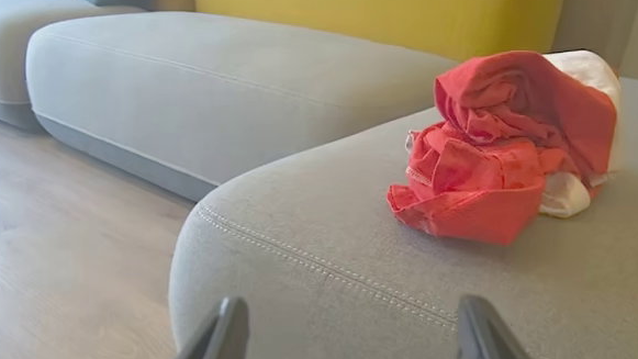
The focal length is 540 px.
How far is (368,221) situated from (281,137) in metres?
0.536

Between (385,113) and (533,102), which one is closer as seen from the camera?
(533,102)

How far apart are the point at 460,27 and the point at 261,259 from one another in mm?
974

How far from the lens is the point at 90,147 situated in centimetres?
142.5

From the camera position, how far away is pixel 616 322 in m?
0.349

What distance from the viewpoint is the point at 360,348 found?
0.414 metres

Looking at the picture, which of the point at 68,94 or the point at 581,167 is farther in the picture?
the point at 68,94

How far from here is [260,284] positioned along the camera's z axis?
1.572 ft

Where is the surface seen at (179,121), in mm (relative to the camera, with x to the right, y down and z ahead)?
(-284, -116, 1157)

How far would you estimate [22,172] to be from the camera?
1445 millimetres

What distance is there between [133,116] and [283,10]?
56.8cm

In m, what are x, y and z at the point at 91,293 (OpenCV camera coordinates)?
(-0.400, 0.203, 0.967)

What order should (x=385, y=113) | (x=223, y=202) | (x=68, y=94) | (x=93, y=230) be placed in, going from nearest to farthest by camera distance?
(x=223, y=202) → (x=385, y=113) → (x=93, y=230) → (x=68, y=94)

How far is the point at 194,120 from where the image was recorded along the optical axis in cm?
112.3

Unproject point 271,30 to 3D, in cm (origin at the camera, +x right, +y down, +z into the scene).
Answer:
(-10.7, -34.1, 131.3)

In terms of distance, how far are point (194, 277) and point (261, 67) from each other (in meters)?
0.605

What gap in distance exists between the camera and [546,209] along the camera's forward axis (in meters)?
0.456

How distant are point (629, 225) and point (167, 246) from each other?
35.53 inches

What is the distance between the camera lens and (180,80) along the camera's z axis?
1.132 metres

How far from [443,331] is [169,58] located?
0.946 meters

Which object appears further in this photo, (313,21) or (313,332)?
(313,21)

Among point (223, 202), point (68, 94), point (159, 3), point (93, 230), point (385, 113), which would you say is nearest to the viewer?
point (223, 202)

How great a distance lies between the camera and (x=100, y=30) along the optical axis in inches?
54.95
